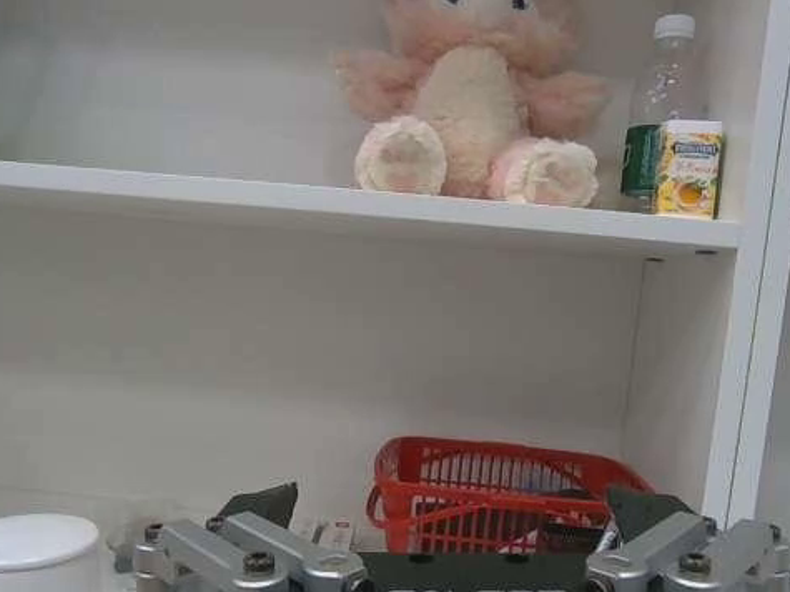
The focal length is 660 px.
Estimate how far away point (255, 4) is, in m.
0.684
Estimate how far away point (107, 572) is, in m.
0.555
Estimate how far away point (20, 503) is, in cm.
71.3
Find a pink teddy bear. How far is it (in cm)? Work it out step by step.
Pixel: (466, 83)
Opposite edges: (336, 64), (604, 87)
Apparent span = √((604 - 336)² + (87 - 64)²) = 269 px
Physical span ≈ 23.9 cm
Distance = focal length · physical span / apparent span = 660 · 23.9 / 269 = 58.6 cm
